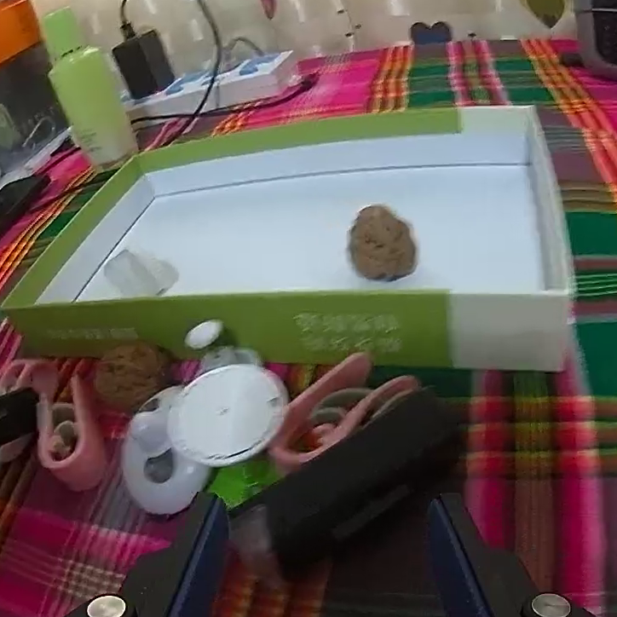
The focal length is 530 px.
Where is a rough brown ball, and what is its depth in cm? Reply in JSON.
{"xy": [380, 239], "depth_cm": 19.5}
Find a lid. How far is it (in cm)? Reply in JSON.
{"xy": [229, 412], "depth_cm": 14.4}
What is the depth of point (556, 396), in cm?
15.7
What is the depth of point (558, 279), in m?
0.158
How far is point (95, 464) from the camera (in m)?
0.175
